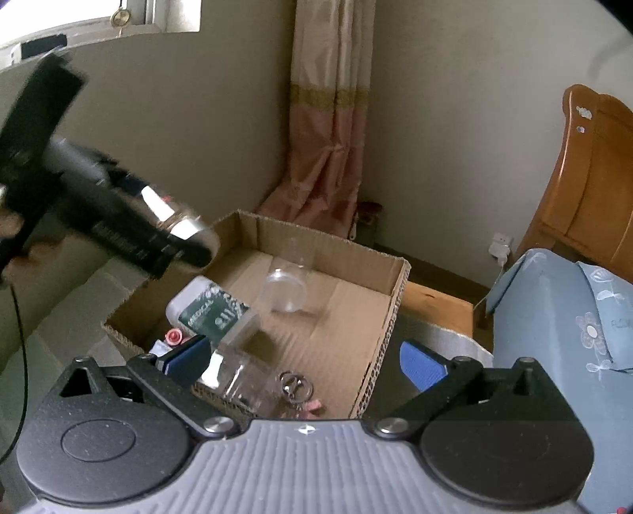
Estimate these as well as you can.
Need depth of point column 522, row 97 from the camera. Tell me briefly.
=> 67.3 cm from the camera.
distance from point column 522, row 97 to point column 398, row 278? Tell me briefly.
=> Around 92.2 cm.
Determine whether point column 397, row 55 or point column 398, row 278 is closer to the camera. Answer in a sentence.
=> Point column 398, row 278 is in front.
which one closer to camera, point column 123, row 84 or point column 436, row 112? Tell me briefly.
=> Point column 123, row 84, it seems.
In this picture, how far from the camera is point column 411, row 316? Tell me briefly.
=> Around 37.7 cm.
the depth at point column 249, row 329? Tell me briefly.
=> Depth: 28.5 cm.
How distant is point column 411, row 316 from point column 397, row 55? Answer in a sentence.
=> They're about 94.1 cm apart.
